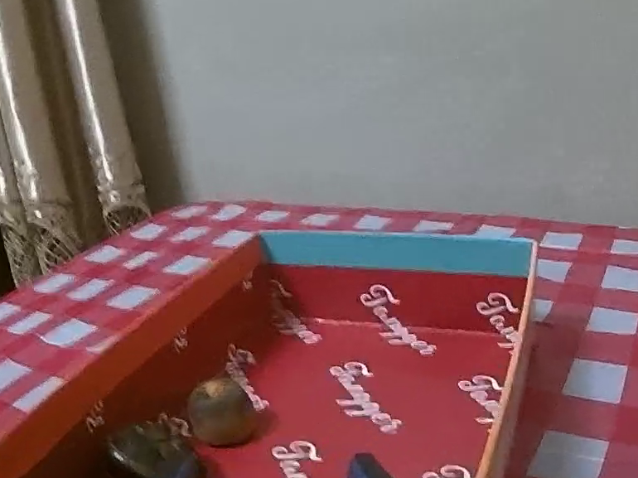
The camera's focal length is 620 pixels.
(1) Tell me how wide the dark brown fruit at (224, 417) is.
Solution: Best guess: 1.2 inches.
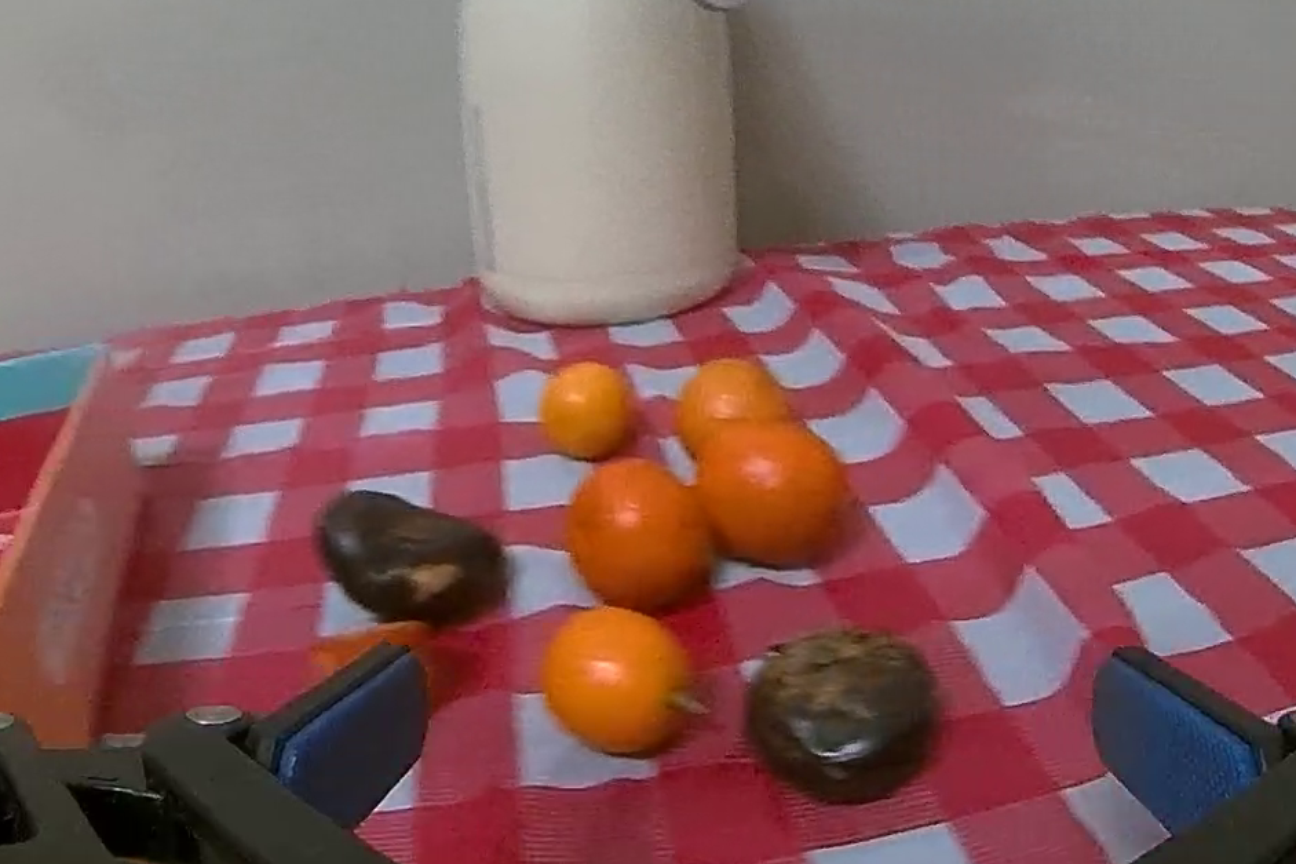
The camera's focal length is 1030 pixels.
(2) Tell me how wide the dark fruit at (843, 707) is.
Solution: Best guess: 1.6 inches.
